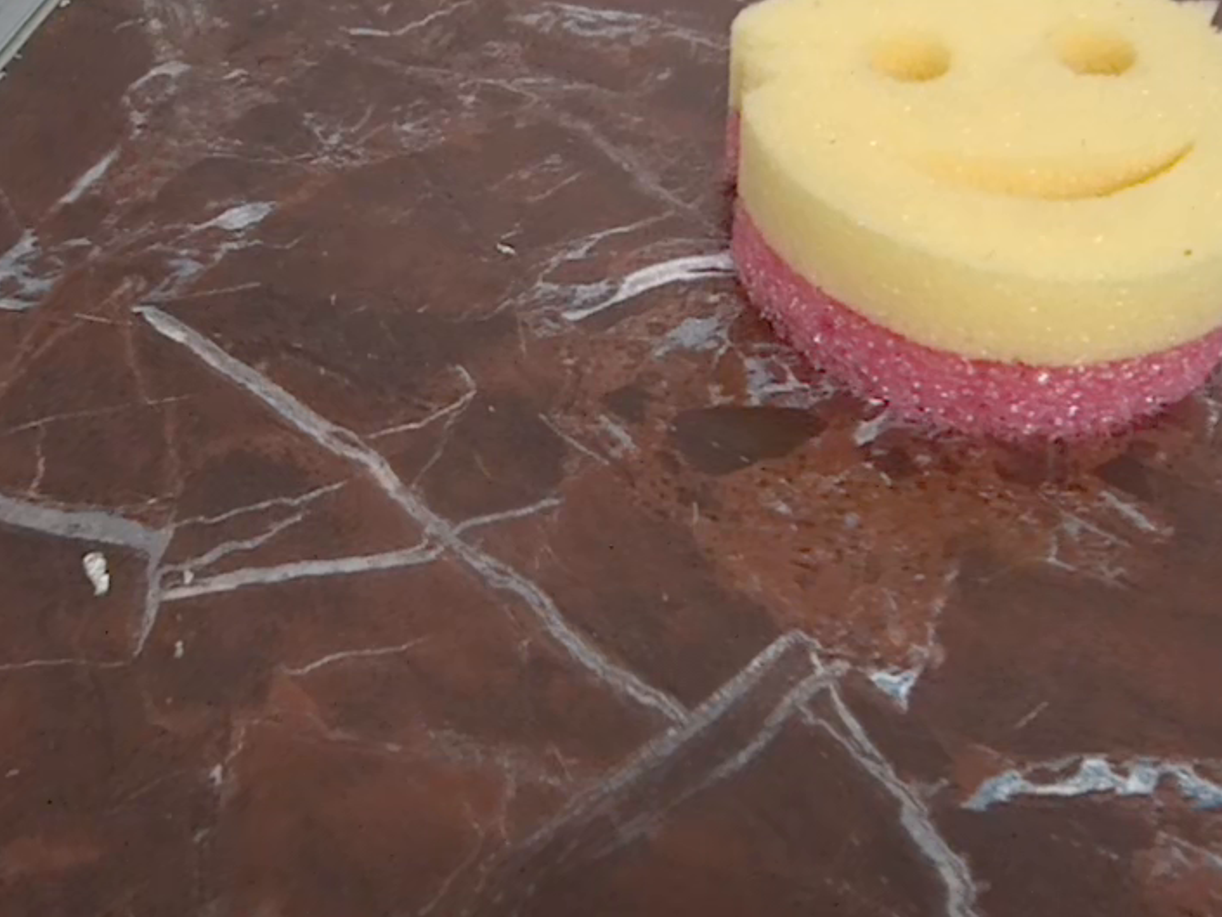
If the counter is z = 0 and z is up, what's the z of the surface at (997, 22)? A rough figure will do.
About 0.04 metres.
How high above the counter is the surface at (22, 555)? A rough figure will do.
About 0.00 metres.
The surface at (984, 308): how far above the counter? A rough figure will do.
About 0.03 metres.
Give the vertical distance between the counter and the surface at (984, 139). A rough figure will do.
About 0.04 metres.
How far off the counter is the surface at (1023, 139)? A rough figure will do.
About 0.04 metres.
